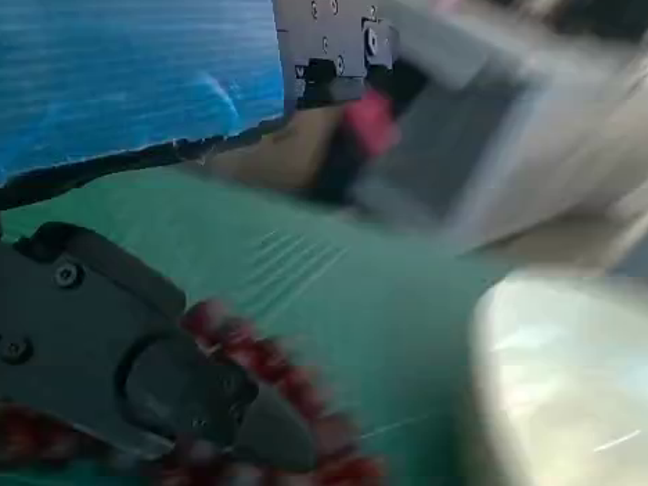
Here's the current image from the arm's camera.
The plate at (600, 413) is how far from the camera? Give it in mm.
I'd estimate 317 mm.
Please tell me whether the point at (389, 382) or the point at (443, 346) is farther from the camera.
The point at (443, 346), by depth.
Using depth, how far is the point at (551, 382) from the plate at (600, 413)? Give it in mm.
They're about 30 mm apart.
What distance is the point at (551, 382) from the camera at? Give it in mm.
Looks like 320 mm.
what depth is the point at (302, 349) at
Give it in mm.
275 mm, roughly.
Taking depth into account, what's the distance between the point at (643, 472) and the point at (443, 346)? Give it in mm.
116 mm
